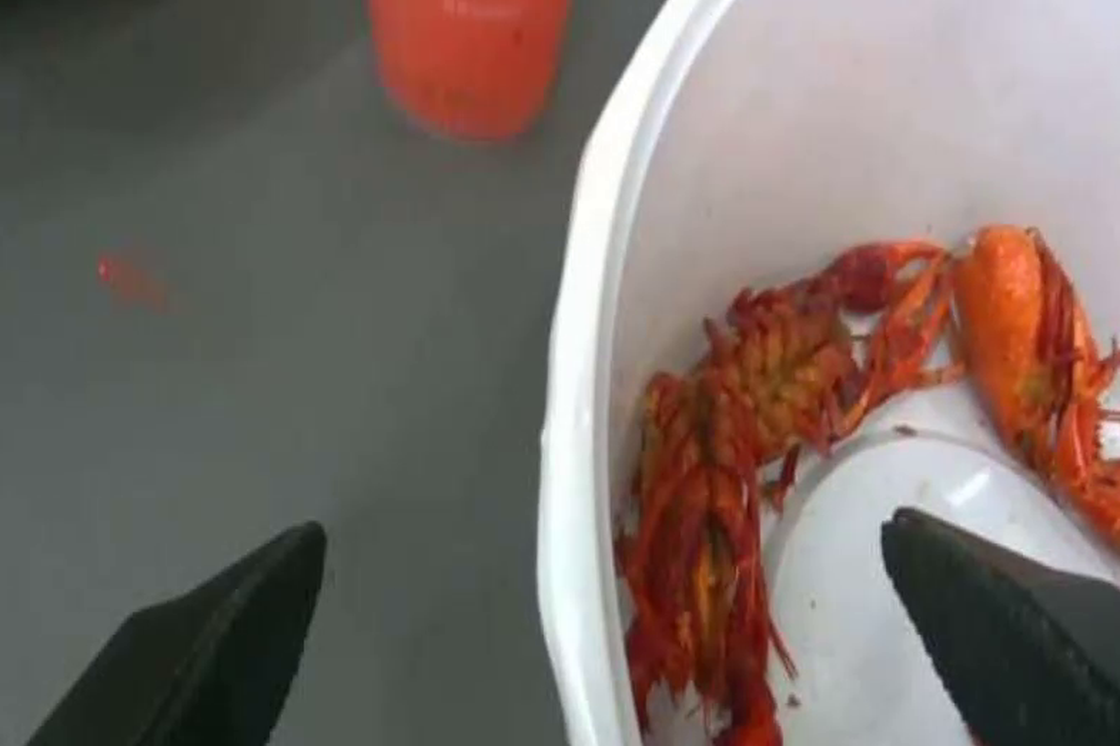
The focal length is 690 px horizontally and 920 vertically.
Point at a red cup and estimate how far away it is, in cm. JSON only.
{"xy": [470, 23], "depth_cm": 17.7}
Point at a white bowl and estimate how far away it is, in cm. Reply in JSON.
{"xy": [816, 101], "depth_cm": 14.7}
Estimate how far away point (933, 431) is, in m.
0.190
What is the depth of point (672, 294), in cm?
15.2
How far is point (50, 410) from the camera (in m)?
0.155
